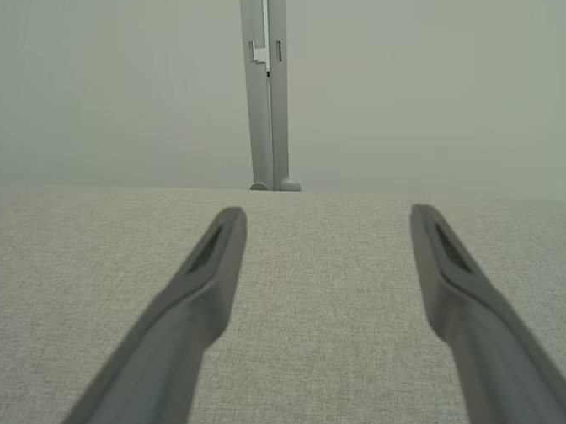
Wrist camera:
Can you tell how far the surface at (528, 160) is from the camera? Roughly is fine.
73 cm
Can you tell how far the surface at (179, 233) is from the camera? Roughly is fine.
40 cm
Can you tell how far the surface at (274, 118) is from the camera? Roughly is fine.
77 cm
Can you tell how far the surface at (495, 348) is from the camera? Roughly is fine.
7 cm
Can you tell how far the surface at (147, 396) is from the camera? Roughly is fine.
7 cm
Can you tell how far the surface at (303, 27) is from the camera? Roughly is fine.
68 cm
